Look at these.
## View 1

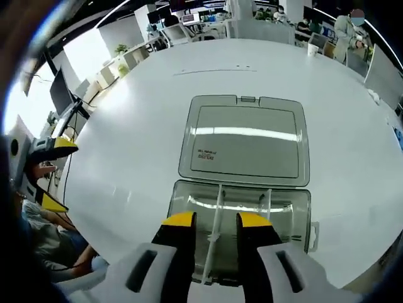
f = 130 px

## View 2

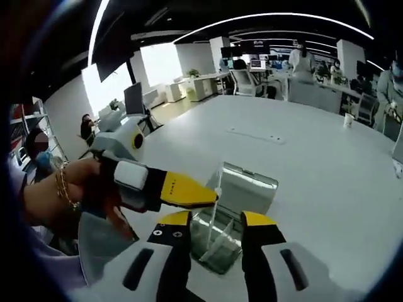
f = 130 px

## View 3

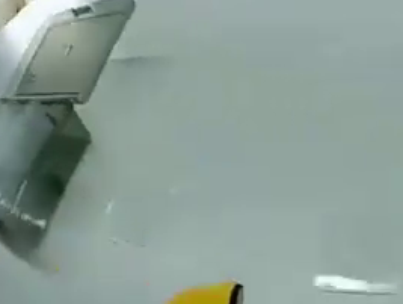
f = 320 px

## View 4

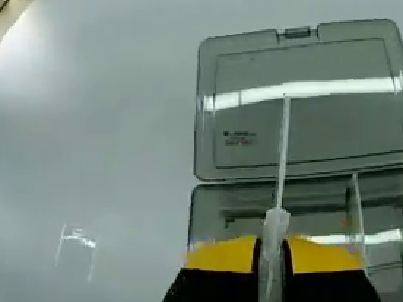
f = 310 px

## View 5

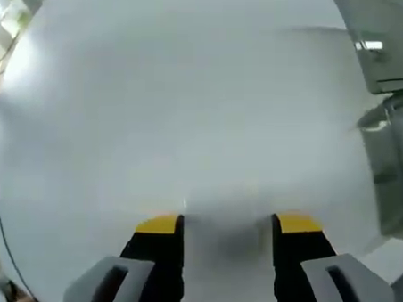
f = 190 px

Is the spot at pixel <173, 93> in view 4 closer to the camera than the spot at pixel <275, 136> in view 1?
nope

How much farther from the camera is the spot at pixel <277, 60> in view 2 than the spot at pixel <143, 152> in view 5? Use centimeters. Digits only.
404.9

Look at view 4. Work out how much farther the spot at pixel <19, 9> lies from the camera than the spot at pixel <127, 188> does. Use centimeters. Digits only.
273.1

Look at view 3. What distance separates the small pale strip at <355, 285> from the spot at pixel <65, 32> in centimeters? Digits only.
36.3

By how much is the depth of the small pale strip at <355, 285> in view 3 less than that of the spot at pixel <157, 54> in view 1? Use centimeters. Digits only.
60.0

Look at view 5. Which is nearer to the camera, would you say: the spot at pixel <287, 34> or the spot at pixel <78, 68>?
spot at pixel <287, 34>

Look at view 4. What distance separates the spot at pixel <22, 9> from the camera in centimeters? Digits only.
296.1

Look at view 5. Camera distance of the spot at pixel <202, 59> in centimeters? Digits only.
15.7

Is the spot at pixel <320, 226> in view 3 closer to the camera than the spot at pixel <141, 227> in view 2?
yep

